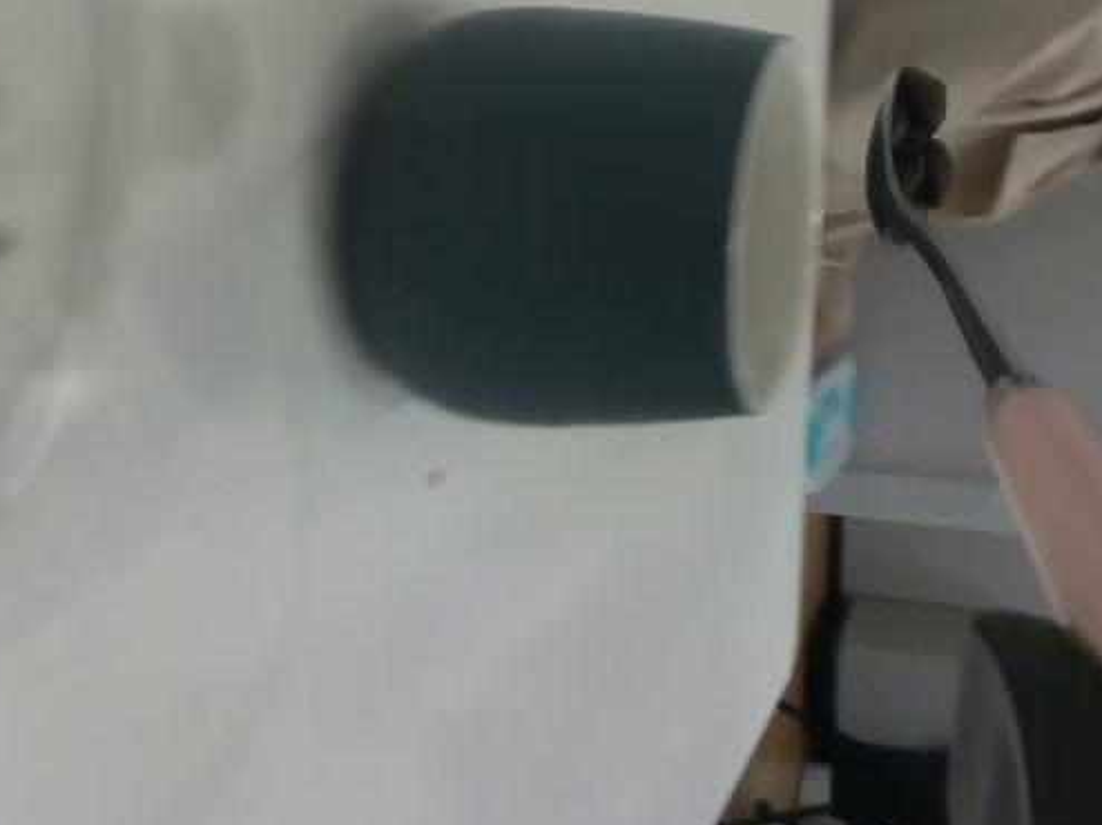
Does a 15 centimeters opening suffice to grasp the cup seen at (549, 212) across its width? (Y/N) Y.
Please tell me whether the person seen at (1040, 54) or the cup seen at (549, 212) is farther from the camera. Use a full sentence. Of the pair the person seen at (1040, 54) and the cup seen at (549, 212), the one farther out is the person.
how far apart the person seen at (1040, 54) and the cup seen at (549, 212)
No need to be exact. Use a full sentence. The vector from the person seen at (1040, 54) to the cup seen at (549, 212) has a length of 35 inches.
